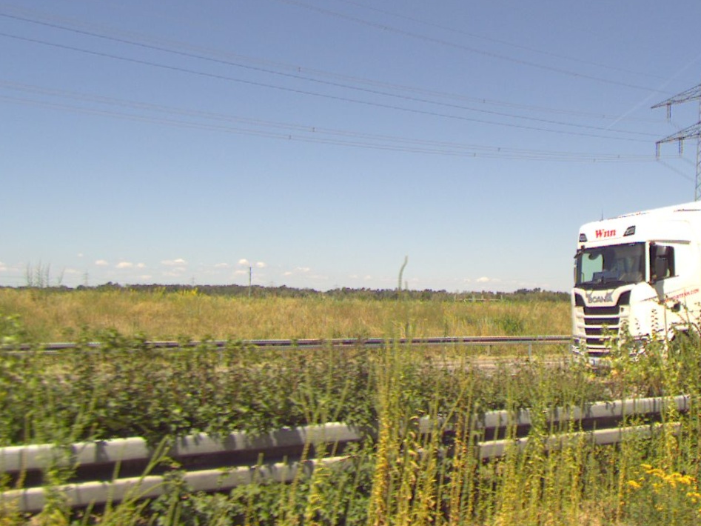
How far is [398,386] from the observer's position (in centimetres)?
376

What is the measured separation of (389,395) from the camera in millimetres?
3964

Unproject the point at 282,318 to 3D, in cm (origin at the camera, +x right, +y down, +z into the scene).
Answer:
(-242, 198, 2681)

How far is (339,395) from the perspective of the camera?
4246 mm

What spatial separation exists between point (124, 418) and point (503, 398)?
225cm

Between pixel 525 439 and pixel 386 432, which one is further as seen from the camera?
pixel 525 439

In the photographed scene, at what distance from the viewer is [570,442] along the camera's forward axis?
4.71 meters

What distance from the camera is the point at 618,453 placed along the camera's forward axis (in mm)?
4654

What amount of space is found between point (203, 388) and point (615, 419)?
294cm

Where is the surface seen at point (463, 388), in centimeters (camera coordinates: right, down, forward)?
(69, 73, 434)

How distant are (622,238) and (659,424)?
14.2 m

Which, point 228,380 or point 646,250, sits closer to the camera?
point 228,380

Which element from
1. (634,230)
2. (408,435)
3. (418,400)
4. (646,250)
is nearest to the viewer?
(408,435)

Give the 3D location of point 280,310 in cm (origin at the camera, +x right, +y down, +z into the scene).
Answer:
(-262, 172, 2798)

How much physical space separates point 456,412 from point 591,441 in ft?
3.74

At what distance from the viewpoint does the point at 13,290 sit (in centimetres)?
2636

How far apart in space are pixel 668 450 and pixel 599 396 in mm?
558

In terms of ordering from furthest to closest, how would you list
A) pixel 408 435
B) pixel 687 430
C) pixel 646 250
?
pixel 646 250
pixel 687 430
pixel 408 435

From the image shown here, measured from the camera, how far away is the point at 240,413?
3846 mm

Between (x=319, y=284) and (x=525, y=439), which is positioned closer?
(x=525, y=439)

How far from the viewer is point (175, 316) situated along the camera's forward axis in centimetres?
2568

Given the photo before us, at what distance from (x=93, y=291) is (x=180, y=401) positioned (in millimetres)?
24164

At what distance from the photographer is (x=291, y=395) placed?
391 centimetres
